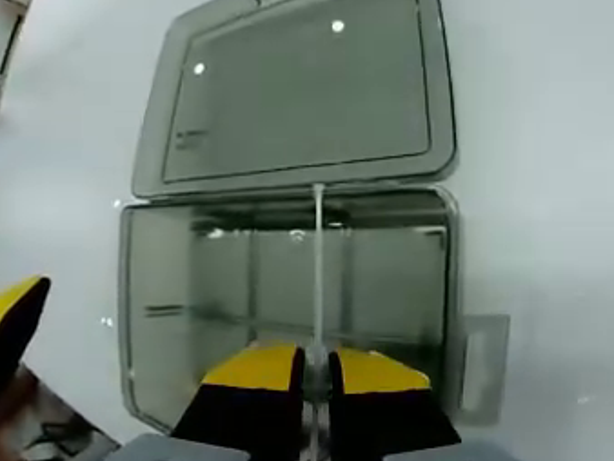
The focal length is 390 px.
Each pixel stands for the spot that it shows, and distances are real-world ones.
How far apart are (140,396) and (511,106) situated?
0.23m

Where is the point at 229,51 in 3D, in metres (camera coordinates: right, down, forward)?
(-0.042, -0.094, 0.185)

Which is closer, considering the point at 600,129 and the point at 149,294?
the point at 600,129

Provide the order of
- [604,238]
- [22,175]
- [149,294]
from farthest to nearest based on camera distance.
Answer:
[22,175] → [149,294] → [604,238]

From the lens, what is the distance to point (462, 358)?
0.10 m

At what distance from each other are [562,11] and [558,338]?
141 mm

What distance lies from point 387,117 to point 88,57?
362mm

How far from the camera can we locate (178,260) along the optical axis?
0.704 feet

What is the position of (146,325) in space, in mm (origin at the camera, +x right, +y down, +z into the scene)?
(-87, 54, 194)

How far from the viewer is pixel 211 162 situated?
0.18 m

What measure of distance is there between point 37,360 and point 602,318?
0.52 meters

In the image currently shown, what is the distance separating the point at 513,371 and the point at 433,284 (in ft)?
0.17

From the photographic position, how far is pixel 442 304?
0.15m

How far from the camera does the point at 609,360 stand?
11.2 centimetres

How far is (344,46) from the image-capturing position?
5.93 inches

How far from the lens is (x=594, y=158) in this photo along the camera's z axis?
0.12 m

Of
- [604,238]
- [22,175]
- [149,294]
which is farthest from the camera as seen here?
[22,175]

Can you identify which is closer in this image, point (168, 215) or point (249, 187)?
point (249, 187)

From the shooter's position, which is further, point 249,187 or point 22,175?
point 22,175

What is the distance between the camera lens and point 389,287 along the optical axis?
0.16m

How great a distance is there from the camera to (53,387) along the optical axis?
13.26 inches

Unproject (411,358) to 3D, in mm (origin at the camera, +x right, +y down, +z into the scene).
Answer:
(44, 56, 154)

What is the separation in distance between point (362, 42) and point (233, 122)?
7.2cm
